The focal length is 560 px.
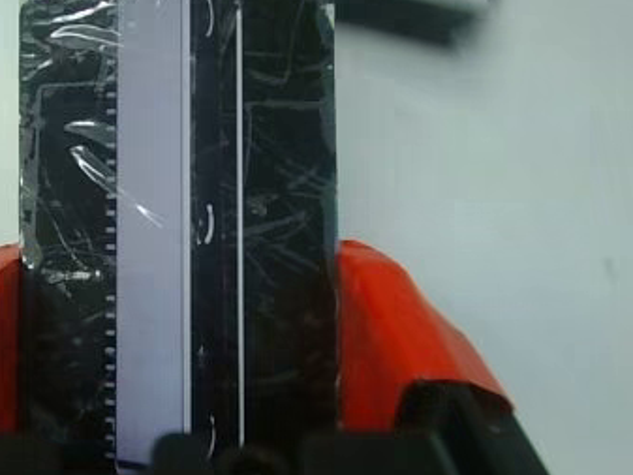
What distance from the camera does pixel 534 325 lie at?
0.590 feet

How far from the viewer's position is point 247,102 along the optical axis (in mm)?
117

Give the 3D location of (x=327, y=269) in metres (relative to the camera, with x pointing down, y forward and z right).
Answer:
(0.006, 0.115, 0.002)

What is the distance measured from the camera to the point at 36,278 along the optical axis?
0.10 meters

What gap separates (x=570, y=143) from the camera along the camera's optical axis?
20.1cm

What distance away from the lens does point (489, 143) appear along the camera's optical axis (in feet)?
0.63

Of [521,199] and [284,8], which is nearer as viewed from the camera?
[284,8]

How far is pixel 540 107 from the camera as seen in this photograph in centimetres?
20.1

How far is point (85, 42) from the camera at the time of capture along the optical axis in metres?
0.11

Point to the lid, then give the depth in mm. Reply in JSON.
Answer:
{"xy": [177, 196], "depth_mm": 110}

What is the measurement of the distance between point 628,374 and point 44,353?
0.16 metres

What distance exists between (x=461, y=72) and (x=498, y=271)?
0.207 feet

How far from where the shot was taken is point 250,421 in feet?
0.34

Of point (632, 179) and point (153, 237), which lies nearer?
point (153, 237)

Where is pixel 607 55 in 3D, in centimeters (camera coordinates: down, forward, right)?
(-5.6, 21.4, 8.9)

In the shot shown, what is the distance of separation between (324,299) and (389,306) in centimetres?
1.7

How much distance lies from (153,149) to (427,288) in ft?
0.31

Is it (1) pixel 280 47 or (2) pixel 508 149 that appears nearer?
(1) pixel 280 47
